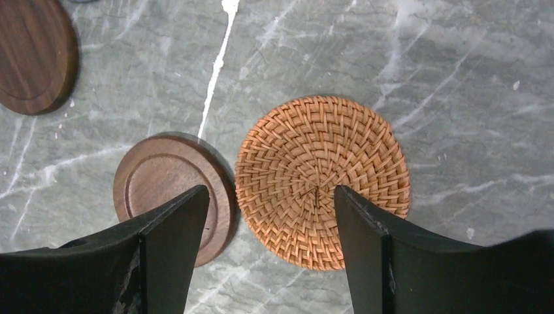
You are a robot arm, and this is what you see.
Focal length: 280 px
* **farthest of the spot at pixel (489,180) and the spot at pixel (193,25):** The spot at pixel (193,25).
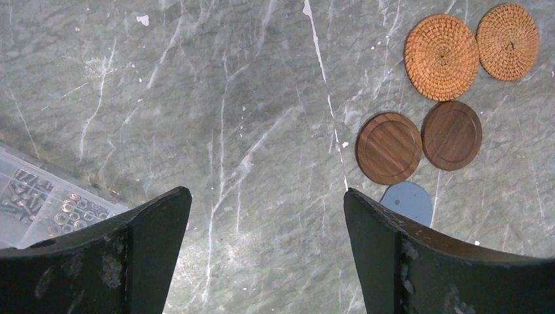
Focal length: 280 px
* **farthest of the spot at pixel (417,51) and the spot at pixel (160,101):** The spot at pixel (417,51).
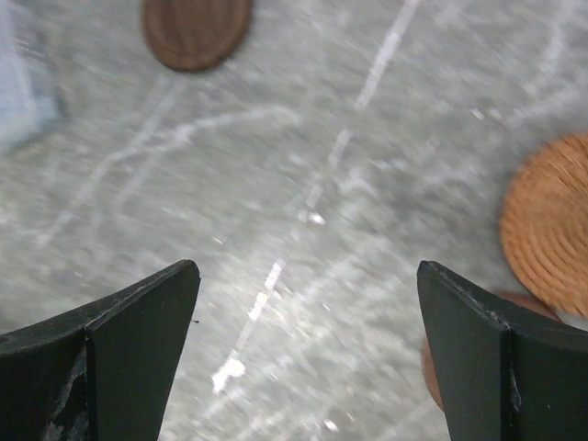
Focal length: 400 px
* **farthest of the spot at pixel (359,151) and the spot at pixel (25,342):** The spot at pixel (359,151).
